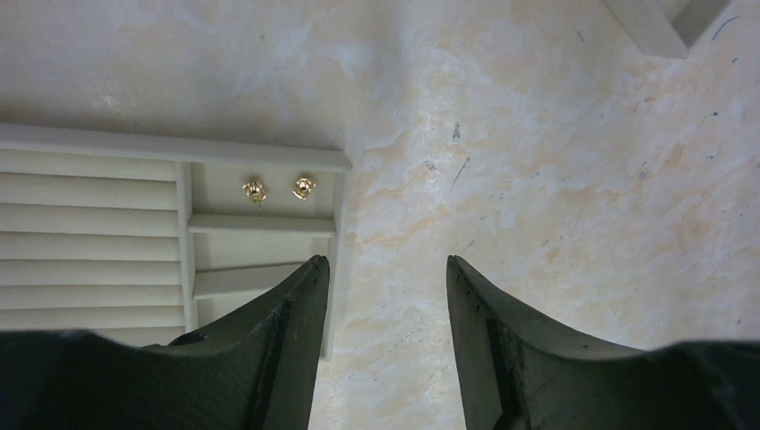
Question: How far forward until the jaws are level with the divided tray at (260, 161) in centimetres? Round it.
Answer: 6

Question: Need the left-right offset of the divided tray at (260, 161) wrt the fingertips. [centimetres] Round it. Use signs: + is right.
Answer: -6

